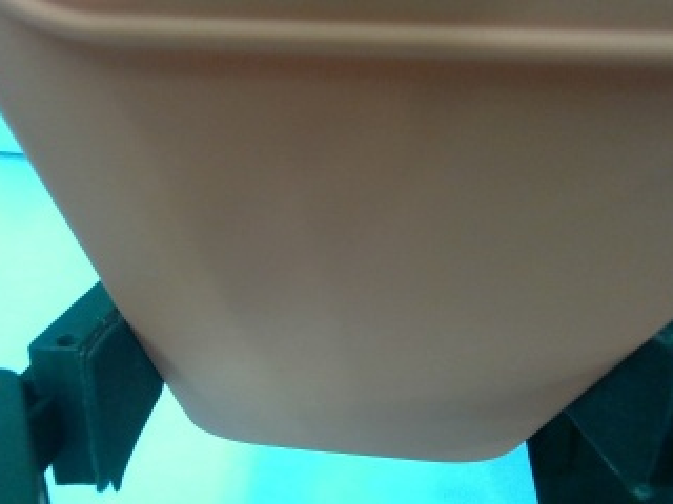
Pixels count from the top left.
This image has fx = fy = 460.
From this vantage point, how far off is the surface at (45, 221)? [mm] The depth at the surface at (45, 221) is 221mm.
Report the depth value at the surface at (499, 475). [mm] In camera coordinates, the surface at (499, 475) has a depth of 167mm.
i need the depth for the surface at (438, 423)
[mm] In camera coordinates, the surface at (438, 423) has a depth of 88mm.
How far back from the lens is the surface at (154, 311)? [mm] The surface at (154, 311) appears at a camera distance of 64mm.
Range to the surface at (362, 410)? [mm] The surface at (362, 410) has a depth from the camera of 86mm.
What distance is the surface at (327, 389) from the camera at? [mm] In this image, the depth of the surface at (327, 389) is roughly 79mm.
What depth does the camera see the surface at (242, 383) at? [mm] The distance from the camera to the surface at (242, 383) is 80mm.
